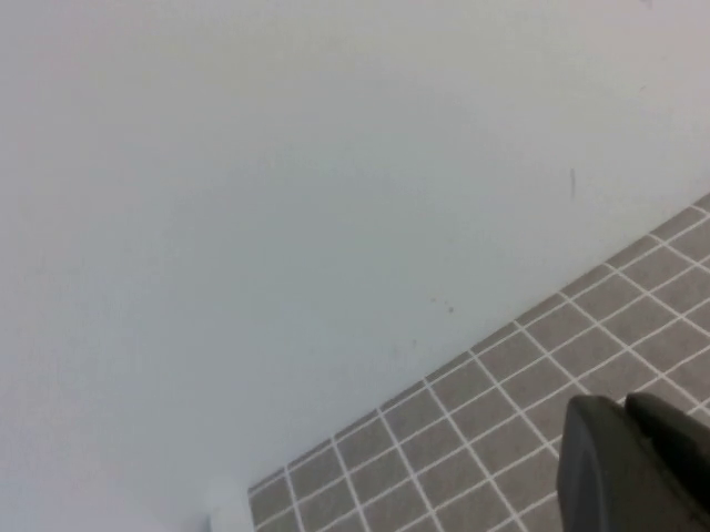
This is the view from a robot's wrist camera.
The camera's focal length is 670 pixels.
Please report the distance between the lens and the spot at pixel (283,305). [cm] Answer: around 52.4 centimetres
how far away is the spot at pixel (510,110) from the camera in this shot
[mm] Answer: around 504 millimetres
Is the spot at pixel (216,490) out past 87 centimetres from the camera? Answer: no
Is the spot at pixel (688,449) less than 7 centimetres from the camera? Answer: no
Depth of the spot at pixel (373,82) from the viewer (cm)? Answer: around 46.1 centimetres
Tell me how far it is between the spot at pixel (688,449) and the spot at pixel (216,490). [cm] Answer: around 55.5 centimetres
